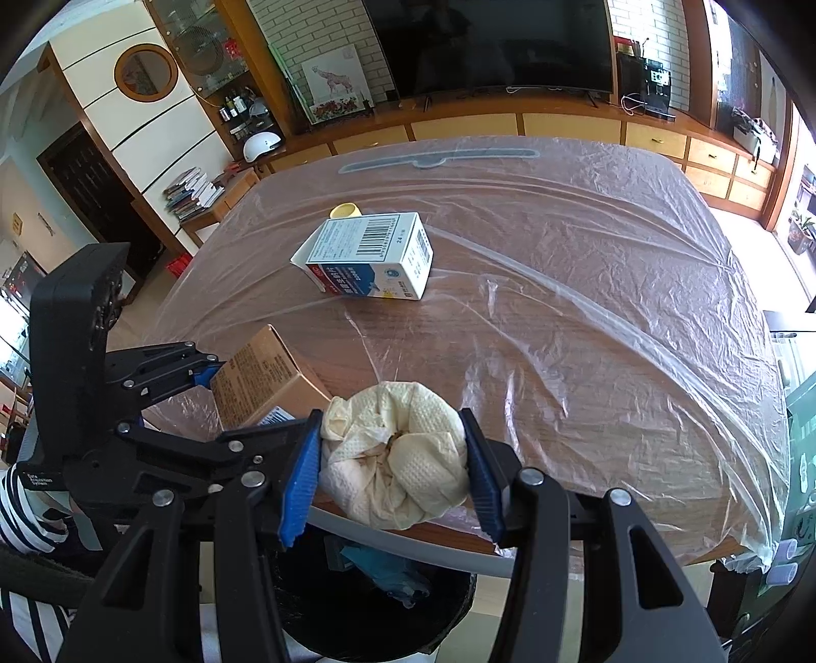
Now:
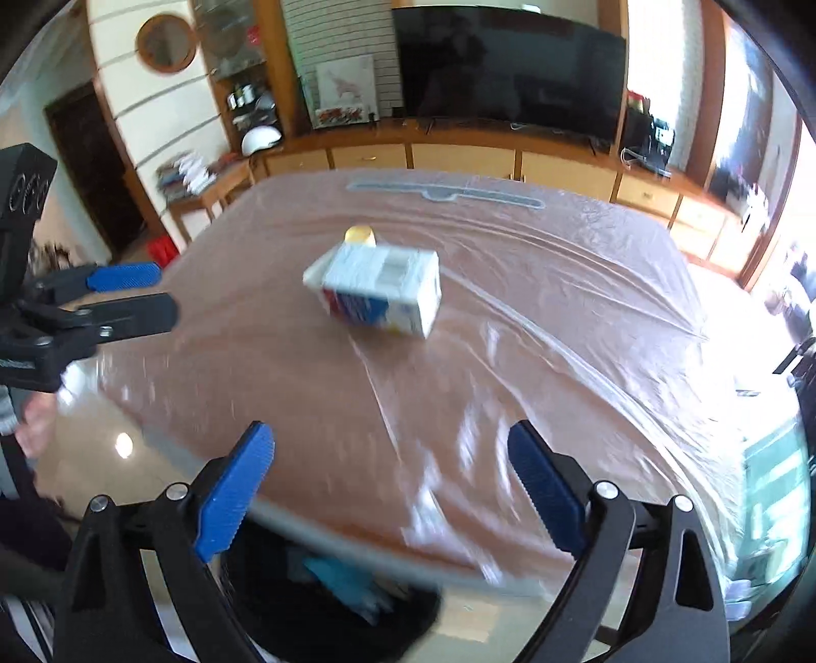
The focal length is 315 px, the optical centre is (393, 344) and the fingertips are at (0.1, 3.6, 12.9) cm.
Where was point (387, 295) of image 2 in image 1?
[369, 261]
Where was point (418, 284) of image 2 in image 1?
[400, 244]
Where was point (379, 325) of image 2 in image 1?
[372, 294]
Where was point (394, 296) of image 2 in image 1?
[376, 261]
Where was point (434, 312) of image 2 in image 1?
[426, 272]
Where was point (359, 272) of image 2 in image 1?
[342, 244]
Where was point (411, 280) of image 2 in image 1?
[392, 242]
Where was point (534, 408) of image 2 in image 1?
[544, 361]
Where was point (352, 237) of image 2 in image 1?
[337, 214]
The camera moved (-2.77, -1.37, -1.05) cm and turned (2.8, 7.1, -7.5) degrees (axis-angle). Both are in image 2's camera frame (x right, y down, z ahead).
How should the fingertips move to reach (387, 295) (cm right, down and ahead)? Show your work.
Match in image 1: (369, 261)
Lens distortion: small
Corrected for the turn = (369, 261) rotated by (-2.8, -7.1, 7.5) degrees = (340, 271)
Disparity in x = 340 - 387 = -47 px
Pixels from centre = 340 - 393 = -53 px
Depth = (focal length * move right - pixels from centre * move ahead) / disparity = (315 * (-2.77) - (-53) * (-1.05)) / (-47) = (-872.55 - 55.65) / (-47) = -928.2 / (-47) = 19.7 cm
Right of the camera = (x - centre x) * depth / focal length = (387 - 393) * 19.7 / 315 = -0.4 cm
Down from the camera = (y - centre y) * depth / focal length = (295 - 344) * 19.7 / 315 = -3.1 cm
From the fingertips = (right, down, depth) - fingertips = (-0.4, -3.1, 19.7) - (0.1, 3.6, 12.9) = (-0.5, -6.7, 6.8) cm
If I closed now, would that point be between the fingertips? no
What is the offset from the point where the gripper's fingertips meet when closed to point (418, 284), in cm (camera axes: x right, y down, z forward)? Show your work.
Match in image 1: (400, 244)
Lens distortion: small
Corrected for the turn = (400, 244) rotated by (-2.8, -7.1, 7.5) degrees = (373, 260)
Disparity in x = 373 - 418 = -45 px
Pixels from centre = 373 - 393 = -20 px
Depth = (focal length * move right - pixels from centre * move ahead) / disparity = (315 * (-2.77) - (-20) * (-1.05)) / (-45) = (-872.55 - 21) / (-45) = -893.55 / (-45) = 19.9 cm
Right of the camera = (x - centre x) * depth / focal length = (418 - 393) * 19.9 / 315 = 1.6 cm
Down from the camera = (y - centre y) * depth / focal length = (284 - 344) * 19.9 / 315 = -3.8 cm
From the fingertips = (right, down, depth) - fingertips = (1.6, -3.8, 19.9) - (0.1, 3.6, 12.9) = (1.5, -7.4, 7.0) cm
If I closed now, would that point be between the fingertips? no
